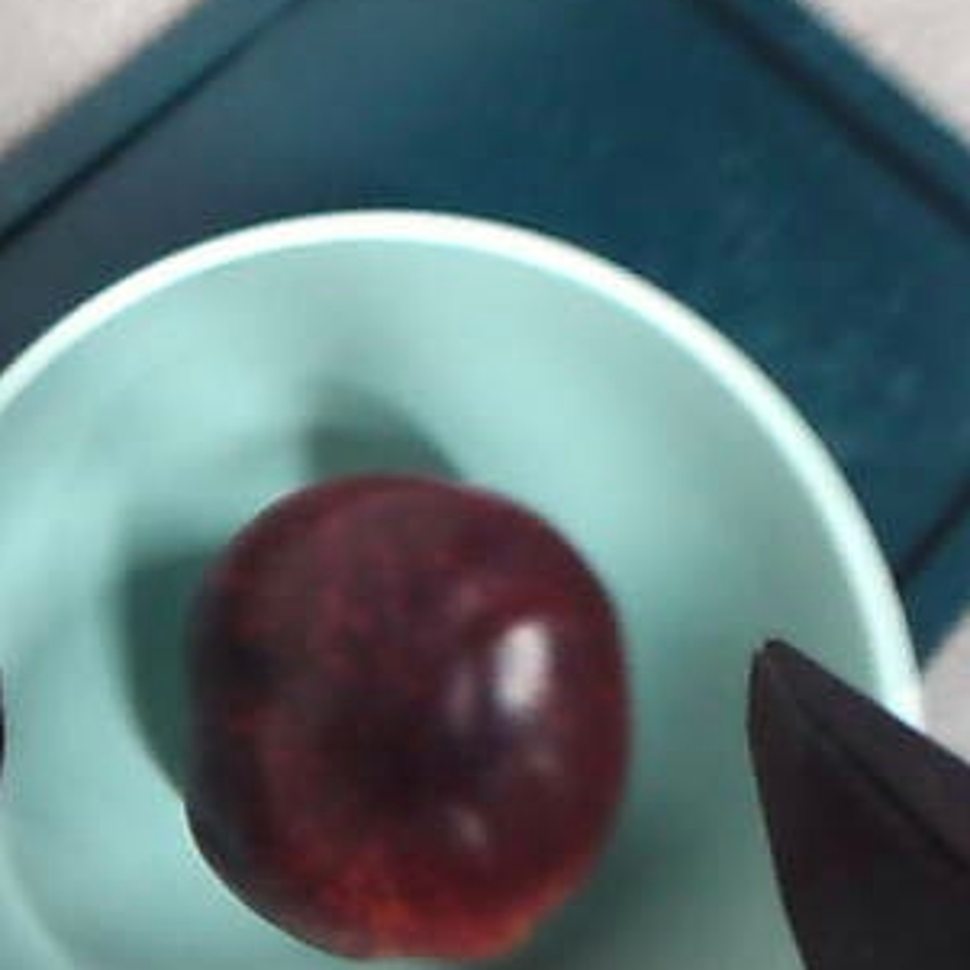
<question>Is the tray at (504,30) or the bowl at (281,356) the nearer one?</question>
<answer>bowl</answer>
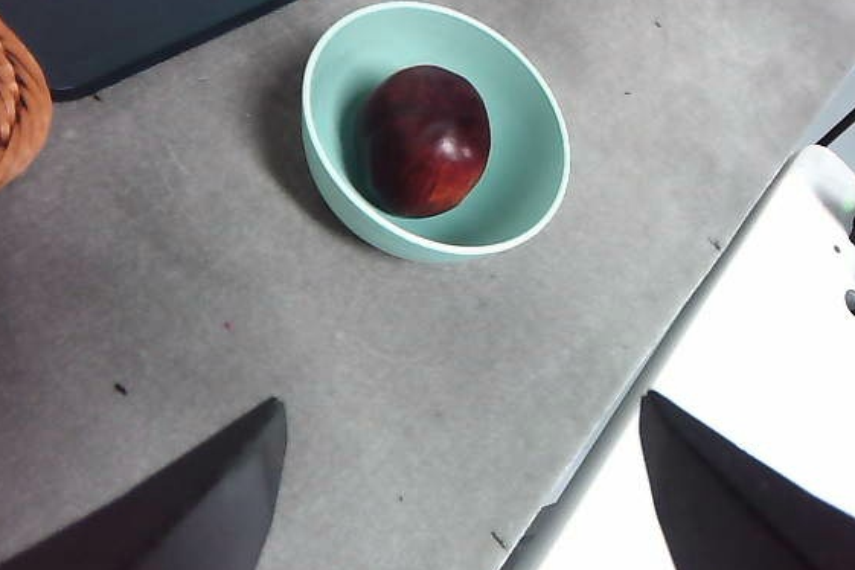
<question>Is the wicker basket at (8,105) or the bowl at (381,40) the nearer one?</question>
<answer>wicker basket</answer>
